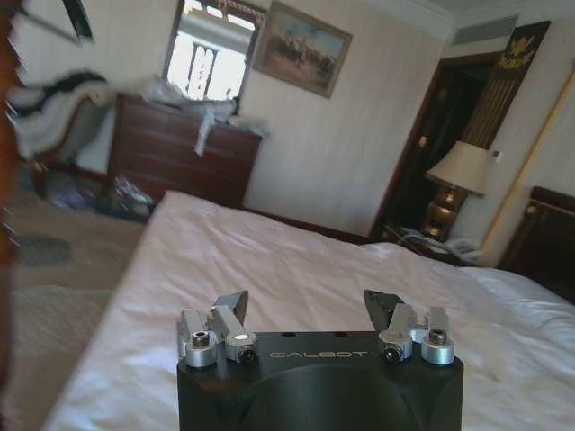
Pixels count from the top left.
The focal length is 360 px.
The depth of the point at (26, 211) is 235.3cm.
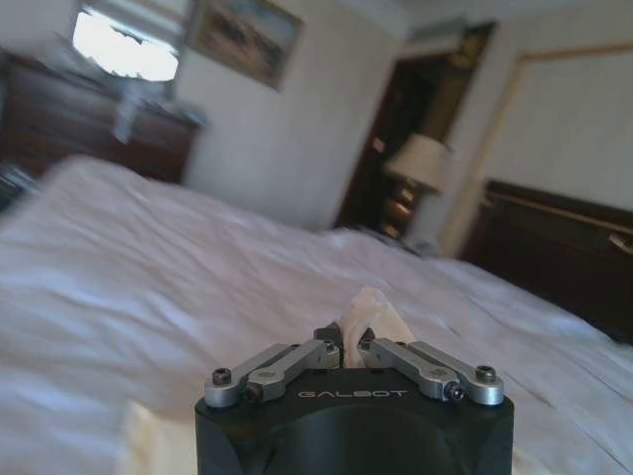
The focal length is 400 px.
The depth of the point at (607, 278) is 172.9cm.
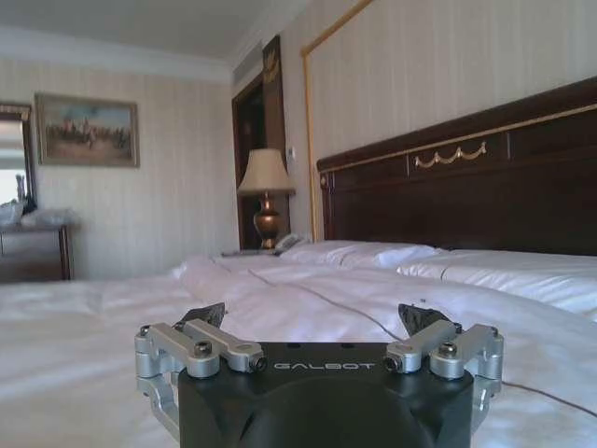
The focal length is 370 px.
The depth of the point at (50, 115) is 316.2cm.
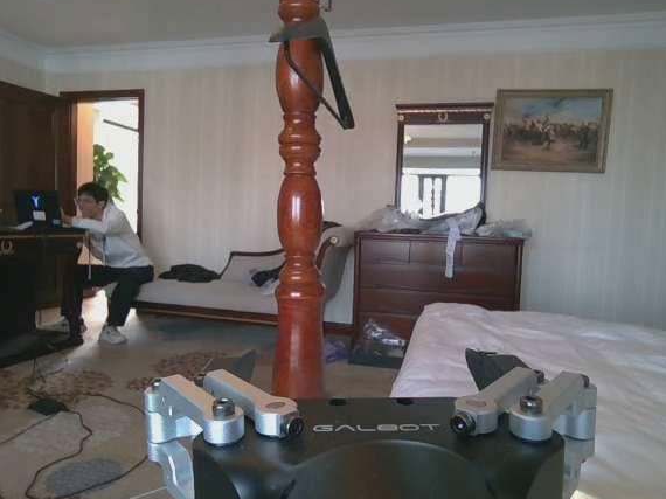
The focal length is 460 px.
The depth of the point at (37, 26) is 394.8cm.
